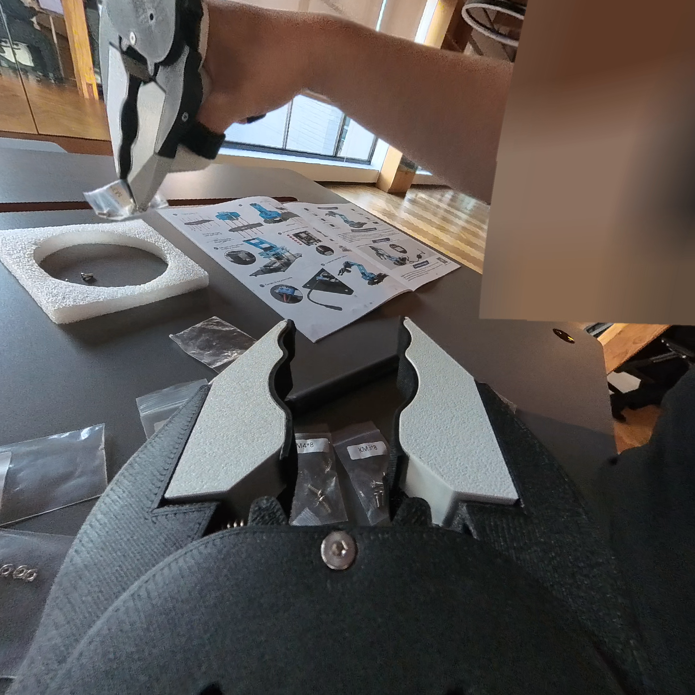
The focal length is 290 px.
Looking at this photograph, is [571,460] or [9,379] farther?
[571,460]

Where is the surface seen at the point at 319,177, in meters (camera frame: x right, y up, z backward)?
(-0.460, 2.753, -4.723)

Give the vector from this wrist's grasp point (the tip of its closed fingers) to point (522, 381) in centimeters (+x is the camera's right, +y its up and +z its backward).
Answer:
(20.1, -5.3, -18.0)

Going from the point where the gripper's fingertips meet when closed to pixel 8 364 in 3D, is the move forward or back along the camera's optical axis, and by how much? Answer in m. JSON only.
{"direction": "forward", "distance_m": 0.021}

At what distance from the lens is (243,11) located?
0.200 metres

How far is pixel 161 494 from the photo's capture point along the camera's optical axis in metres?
0.063

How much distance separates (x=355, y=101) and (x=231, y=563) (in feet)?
0.993

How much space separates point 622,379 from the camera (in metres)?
2.356

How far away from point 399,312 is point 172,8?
0.298 metres

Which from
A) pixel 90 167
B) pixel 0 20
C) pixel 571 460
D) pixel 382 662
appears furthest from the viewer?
pixel 0 20

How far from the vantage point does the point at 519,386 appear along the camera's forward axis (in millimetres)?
323

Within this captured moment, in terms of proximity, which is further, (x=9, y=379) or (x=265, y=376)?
(x=9, y=379)

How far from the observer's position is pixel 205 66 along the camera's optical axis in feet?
0.679

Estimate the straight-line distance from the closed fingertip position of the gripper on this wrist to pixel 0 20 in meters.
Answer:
2.976

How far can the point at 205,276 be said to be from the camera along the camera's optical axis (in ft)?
0.911

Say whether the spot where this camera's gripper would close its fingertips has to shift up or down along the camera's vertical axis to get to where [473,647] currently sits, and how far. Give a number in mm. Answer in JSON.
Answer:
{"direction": "down", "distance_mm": 56}

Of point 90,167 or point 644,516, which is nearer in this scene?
point 644,516

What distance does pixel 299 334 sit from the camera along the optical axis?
0.904ft

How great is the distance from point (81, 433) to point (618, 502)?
0.380m

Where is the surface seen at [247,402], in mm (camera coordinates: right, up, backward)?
(-29, -16, -86)

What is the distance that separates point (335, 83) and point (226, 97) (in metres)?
0.085

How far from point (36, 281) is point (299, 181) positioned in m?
0.576

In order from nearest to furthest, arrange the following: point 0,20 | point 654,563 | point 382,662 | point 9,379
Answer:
point 382,662 → point 9,379 → point 654,563 → point 0,20

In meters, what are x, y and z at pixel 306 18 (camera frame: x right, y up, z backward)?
(-0.029, 0.231, -0.205)

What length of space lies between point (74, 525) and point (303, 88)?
31.9cm

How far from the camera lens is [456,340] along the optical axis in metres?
0.355

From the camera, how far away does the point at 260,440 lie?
0.244 feet
